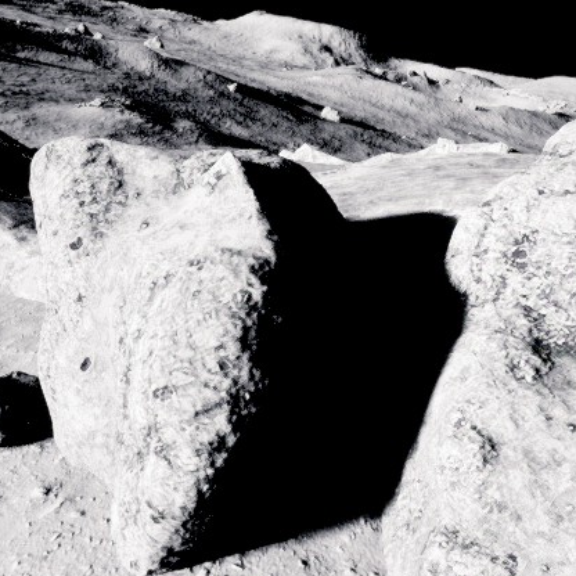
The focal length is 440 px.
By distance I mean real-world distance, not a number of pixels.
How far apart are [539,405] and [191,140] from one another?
52.6m

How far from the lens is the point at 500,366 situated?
228 centimetres

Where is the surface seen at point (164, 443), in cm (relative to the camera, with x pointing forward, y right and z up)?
(214, -59, -76)

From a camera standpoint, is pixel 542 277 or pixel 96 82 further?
pixel 96 82

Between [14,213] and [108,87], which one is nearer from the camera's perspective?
[14,213]

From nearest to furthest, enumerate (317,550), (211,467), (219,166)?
1. (211,467)
2. (317,550)
3. (219,166)

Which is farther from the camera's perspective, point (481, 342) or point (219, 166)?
point (219, 166)

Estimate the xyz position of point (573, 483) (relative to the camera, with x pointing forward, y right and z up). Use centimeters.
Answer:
(180, 127, -87)

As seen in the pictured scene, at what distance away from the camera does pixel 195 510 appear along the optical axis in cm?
209

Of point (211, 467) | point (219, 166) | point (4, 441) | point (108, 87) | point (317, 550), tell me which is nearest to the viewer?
point (211, 467)

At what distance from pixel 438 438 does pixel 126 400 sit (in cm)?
171

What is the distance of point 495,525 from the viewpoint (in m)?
1.77

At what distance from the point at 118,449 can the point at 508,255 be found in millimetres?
2857

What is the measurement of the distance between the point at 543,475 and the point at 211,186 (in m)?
2.46

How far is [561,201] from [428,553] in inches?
84.4

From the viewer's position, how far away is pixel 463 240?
3020mm

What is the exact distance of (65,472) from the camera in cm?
346

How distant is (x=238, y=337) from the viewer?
2.08m

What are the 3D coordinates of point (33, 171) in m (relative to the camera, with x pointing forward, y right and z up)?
(3.64, -1.91, 0.86)

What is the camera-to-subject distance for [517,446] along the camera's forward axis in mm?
1964

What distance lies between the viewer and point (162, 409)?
211 centimetres

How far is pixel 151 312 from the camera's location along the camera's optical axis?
241cm

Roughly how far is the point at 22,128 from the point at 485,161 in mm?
46684
